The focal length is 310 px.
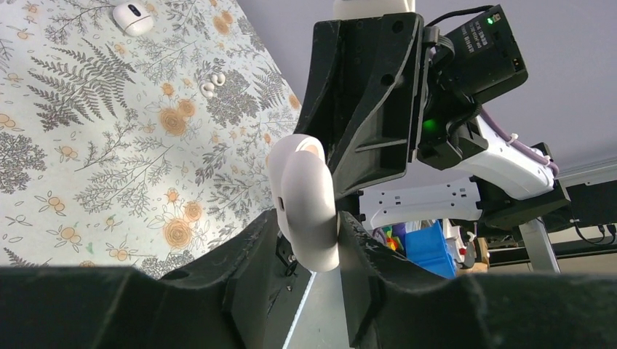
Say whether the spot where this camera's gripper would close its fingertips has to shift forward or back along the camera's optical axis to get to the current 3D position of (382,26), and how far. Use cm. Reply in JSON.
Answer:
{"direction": "forward", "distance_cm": 3.9}

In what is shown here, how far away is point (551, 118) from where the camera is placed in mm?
674

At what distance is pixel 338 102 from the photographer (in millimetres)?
216

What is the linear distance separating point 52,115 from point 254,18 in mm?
533

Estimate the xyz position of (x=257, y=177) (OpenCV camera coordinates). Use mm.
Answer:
(-100, 0, 594)

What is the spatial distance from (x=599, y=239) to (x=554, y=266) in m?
0.14

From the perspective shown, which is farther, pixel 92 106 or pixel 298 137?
pixel 92 106

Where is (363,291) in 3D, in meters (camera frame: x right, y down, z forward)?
(0.014, 0.029, 0.080)

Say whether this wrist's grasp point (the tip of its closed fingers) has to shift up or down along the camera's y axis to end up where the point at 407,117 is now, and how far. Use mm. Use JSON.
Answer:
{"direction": "up", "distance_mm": 58}

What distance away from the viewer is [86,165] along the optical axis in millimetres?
364

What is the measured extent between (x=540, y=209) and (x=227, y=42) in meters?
0.63

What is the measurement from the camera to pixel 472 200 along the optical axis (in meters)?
0.49

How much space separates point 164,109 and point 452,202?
0.48 m

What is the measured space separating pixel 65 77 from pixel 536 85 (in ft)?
2.69

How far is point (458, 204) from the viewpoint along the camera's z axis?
19.67 inches

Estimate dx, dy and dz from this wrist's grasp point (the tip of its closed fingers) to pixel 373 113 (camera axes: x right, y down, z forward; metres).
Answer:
(0.038, -0.055, 0.029)

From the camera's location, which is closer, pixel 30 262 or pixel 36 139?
pixel 30 262

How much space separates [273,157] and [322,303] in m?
0.55

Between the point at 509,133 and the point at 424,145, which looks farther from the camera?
the point at 509,133

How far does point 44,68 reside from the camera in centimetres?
35.8

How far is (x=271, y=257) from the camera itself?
12.8cm

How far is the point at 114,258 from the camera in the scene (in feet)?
1.18

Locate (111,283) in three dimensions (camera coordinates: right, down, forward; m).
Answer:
(-0.021, 0.011, 0.033)

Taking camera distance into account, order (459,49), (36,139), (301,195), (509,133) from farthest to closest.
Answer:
(509,133) → (36,139) → (459,49) → (301,195)

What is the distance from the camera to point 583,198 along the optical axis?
2.534 ft

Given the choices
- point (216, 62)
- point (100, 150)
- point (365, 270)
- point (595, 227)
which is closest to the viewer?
point (365, 270)

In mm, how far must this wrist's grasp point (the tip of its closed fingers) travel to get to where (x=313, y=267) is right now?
25
